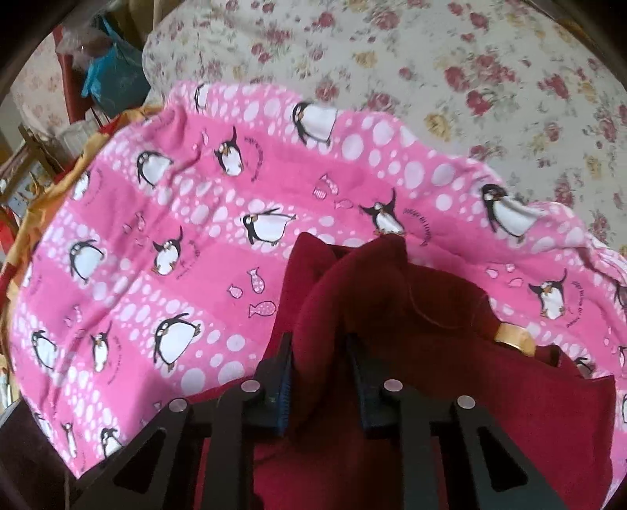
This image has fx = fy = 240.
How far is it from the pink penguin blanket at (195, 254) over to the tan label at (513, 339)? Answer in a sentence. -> The vector from the pink penguin blanket at (195, 254) to the tan label at (513, 339) has a length of 31.1 centimeters.
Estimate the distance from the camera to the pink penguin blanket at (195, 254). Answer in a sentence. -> The pink penguin blanket at (195, 254) appears at a camera distance of 23.2 centimeters.
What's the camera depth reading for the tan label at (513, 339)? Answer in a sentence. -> The distance between the lens and the tan label at (513, 339) is 14.6 centimeters.
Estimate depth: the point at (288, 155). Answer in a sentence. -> The estimated depth of the point at (288, 155) from the camera is 22.0 centimeters.
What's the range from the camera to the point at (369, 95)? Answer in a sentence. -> Judging by eye, the point at (369, 95) is 18.2 centimeters from the camera.
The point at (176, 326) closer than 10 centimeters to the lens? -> no
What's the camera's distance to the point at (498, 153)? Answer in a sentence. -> Looking through the camera, the point at (498, 153) is about 14.3 centimeters away.
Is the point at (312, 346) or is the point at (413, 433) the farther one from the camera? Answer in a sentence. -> Of the point at (312, 346) and the point at (413, 433), the one farther from the camera is the point at (312, 346).
